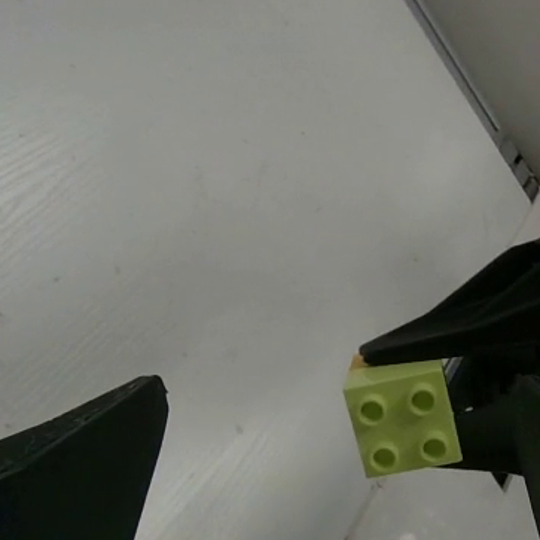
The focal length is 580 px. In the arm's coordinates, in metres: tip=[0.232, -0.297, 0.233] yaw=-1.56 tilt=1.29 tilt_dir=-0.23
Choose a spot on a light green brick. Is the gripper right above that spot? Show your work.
Light green brick: pixel (400, 409)
Where the gripper would land: (87, 454)
Error right in the picture: about 0.035 m
Error up in the picture: about 0.000 m
Picture right, in the arm's axes = (cos(yaw), sin(yaw)) = (cos(-1.56), sin(-1.56)) = (0.011, -1.000)
Picture up, in the arm's axes = (-sin(yaw), cos(yaw)) = (1.000, 0.011)
Move = error right * picture right + error up * picture up = 0.035 * (0.011, -1.000) + 0.000 * (1.000, 0.011) = (0.000, -0.035) m
Goal = tip + move = (0.232, -0.297) + (0.000, -0.035) = (0.232, -0.332) m
Length of the move = sqrt(0.000^2 + (-0.035)^2) = 0.035 m
Lined up (within 0.02 m)? 0.035 >= 0.02, so no
